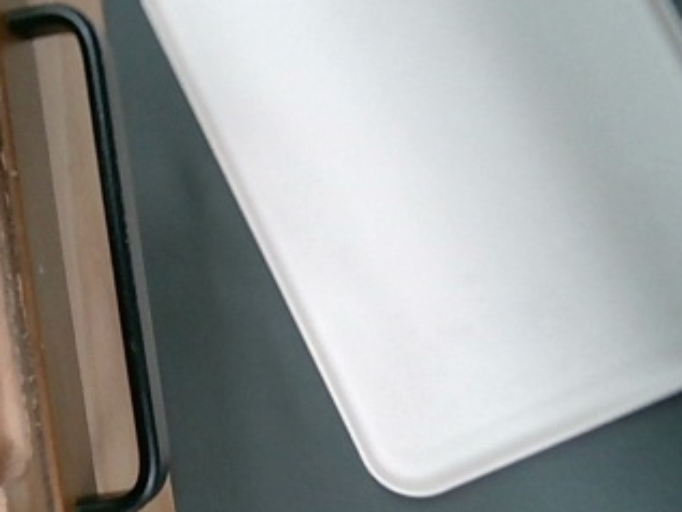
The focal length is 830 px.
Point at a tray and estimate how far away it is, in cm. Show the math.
Location: (472, 136)
Edge pixels: (255, 236), (681, 23)
Size in the image = √((681 - 255)² + (236 - 23)²) = 476 px
True size ≈ 27.2 cm
Distance from the camera = focal length × true size / size in the image = 830 × 27.2 / 476 = 47.4 cm
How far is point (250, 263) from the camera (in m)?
0.52
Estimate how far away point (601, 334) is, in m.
0.47
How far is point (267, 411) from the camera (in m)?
0.51
